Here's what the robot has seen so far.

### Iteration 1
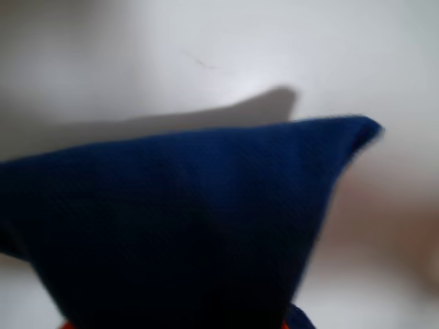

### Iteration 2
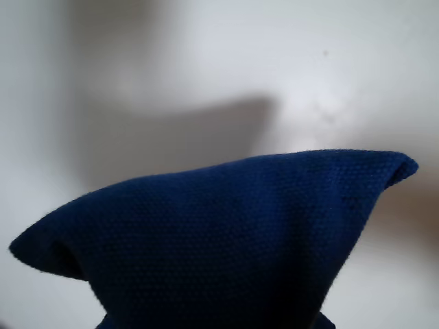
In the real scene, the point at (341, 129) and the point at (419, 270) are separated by 11 centimetres, point to point.
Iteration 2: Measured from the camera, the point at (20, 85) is 14 centimetres away.
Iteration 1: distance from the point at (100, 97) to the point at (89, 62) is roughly 1 centimetre
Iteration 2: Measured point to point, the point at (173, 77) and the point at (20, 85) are 9 centimetres apart.
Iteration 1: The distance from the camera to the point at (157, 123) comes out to 8 centimetres.
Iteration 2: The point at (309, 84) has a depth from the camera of 13 centimetres.
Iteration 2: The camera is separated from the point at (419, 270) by 16 centimetres.
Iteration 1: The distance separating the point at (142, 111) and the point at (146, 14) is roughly 3 centimetres.
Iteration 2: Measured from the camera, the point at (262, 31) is 12 centimetres away.
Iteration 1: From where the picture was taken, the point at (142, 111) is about 8 centimetres away.
